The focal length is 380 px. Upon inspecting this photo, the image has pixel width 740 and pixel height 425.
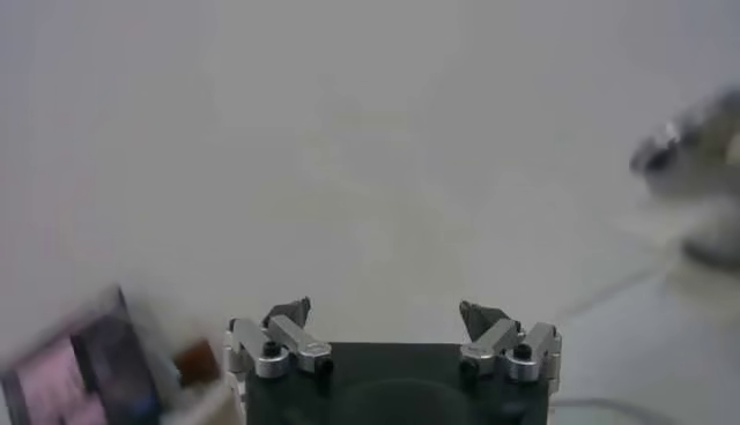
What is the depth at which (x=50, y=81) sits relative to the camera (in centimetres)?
74.8

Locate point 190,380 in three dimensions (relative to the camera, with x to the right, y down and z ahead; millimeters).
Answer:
(-317, 289, 659)

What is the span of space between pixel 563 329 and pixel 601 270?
0.113m

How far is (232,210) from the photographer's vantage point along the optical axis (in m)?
0.697

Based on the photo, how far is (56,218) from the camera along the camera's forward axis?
0.773 metres

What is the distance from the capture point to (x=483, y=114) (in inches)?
23.86

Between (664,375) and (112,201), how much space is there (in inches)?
35.75

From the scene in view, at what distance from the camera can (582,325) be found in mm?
551

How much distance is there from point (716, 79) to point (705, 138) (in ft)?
1.008

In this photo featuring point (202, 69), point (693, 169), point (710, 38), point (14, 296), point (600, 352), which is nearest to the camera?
point (693, 169)

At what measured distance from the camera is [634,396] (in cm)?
38.7

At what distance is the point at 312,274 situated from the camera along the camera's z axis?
0.678 meters

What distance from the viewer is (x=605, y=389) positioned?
418 mm

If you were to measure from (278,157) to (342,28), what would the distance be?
24.6 cm

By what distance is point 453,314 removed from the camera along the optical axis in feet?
2.086

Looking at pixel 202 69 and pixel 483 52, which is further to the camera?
pixel 202 69

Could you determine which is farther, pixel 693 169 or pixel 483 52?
pixel 483 52

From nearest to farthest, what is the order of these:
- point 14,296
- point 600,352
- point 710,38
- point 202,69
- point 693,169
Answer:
point 693,169
point 600,352
point 710,38
point 202,69
point 14,296

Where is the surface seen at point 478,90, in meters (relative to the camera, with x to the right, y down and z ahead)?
(0.170, -0.198, 0.605)

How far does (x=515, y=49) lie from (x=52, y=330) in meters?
1.048

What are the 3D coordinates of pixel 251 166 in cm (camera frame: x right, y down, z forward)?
(-21.6, -8.6, 68.4)

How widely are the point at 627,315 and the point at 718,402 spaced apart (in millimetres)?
184
